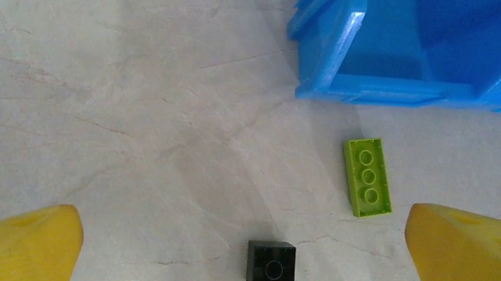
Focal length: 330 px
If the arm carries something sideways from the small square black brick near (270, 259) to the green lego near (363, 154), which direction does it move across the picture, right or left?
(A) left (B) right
(B)
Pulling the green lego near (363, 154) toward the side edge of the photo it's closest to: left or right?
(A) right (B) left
(A)
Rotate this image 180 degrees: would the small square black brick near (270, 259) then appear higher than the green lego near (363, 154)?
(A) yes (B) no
(A)
